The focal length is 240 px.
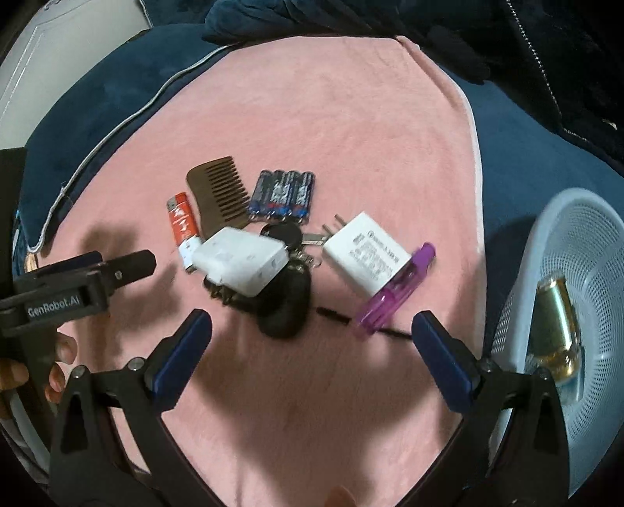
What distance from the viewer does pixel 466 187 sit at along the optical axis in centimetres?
15.5

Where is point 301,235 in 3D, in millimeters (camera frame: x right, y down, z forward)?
(-6, -12, 149)

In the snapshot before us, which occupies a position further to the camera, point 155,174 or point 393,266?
point 155,174

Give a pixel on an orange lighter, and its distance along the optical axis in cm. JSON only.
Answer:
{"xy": [181, 226], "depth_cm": 15.9}

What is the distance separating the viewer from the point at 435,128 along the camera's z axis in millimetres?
183

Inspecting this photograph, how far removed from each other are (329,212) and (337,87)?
0.572 ft

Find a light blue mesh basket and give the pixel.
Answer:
(546, 249)

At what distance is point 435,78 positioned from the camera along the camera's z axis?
0.731 ft

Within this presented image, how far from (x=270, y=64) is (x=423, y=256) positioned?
35.0cm

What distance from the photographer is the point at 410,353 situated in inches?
4.72

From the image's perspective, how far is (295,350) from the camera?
0.130 metres

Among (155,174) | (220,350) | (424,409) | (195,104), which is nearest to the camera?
(424,409)

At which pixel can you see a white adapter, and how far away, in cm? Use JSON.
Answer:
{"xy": [241, 261], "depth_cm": 12.8}

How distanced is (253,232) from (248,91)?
0.703ft

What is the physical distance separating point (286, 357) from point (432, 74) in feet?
1.202

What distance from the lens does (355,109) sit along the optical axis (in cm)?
20.3

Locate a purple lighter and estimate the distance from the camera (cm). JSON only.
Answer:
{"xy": [394, 288], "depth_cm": 12.8}

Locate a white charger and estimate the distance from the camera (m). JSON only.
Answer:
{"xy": [362, 253], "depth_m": 0.127}

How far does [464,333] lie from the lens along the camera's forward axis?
118 millimetres

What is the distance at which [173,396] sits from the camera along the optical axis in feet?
0.206

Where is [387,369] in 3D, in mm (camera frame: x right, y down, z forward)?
(42, 64, 119)

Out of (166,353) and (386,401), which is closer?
(166,353)

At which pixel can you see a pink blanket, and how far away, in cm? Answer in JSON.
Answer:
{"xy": [312, 117], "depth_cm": 20.5}
